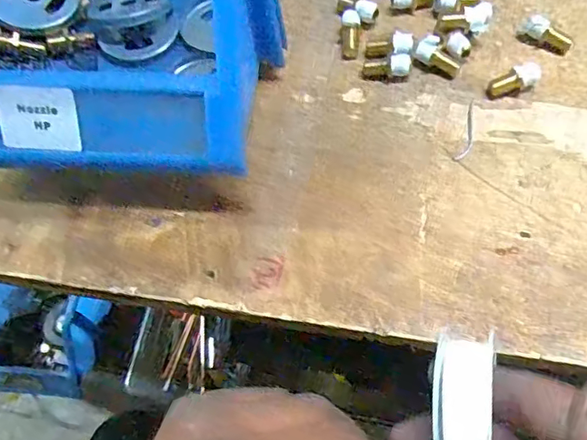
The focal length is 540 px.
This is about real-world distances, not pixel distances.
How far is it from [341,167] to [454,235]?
0.07 metres

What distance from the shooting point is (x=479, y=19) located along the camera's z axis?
317mm

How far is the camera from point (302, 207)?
28.8 centimetres

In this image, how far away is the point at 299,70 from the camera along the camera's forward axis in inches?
13.25

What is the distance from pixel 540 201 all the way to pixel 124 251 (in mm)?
218

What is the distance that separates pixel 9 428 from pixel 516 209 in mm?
1135

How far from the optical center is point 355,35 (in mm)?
336

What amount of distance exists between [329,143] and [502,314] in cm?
13.4

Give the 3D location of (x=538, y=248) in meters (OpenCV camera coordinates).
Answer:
(0.123, 0.014, 0.260)

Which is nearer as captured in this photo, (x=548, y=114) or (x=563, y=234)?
(x=563, y=234)

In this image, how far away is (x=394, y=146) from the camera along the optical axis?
0.993 ft

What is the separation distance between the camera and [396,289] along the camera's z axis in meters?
0.26

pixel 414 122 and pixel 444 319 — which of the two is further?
pixel 414 122

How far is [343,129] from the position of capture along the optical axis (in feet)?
1.03

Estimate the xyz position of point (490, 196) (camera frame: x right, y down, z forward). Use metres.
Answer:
(0.105, -0.012, 0.279)

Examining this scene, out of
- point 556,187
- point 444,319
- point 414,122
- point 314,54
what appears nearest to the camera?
point 444,319

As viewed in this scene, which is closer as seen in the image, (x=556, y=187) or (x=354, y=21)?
(x=556, y=187)

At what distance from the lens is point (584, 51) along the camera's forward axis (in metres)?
0.32

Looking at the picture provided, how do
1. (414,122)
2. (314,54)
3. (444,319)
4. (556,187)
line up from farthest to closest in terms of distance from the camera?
(314,54) > (414,122) > (556,187) > (444,319)

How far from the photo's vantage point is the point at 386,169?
0.30 meters

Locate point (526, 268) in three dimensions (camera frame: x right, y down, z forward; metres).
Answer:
(0.116, 0.024, 0.256)

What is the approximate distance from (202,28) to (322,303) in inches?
7.91

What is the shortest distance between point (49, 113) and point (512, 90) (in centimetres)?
24.4
